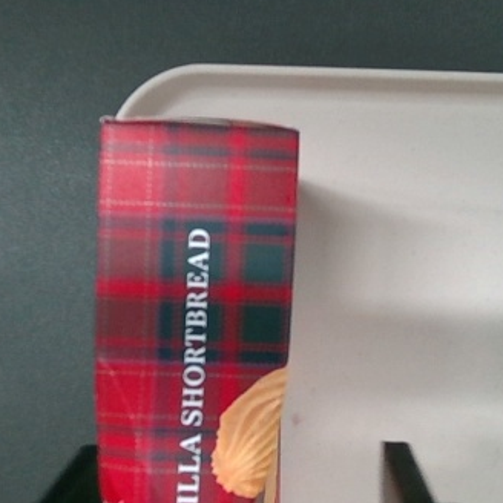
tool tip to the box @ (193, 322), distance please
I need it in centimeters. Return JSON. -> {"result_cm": 6.4}
